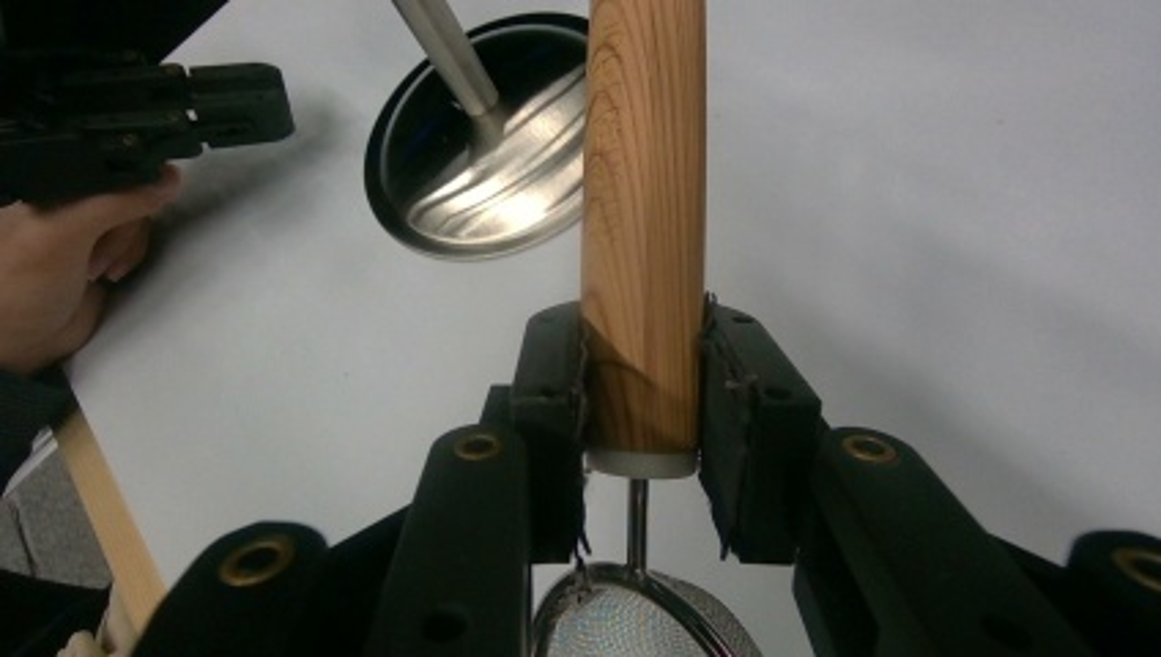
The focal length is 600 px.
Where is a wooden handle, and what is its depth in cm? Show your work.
Location: (642, 250)
Opposite edges: (585, 237), (703, 240)
Size in the image = √((703 - 585)² + (240 - 237)²) = 118 px
True size ≈ 2.0 cm
Distance from the camera = focal length · true size / size in the image = 600 · 2.0 / 118 = 10.2 cm
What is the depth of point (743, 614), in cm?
18.6
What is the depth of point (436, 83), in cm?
30.8
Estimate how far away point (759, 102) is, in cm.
25.6
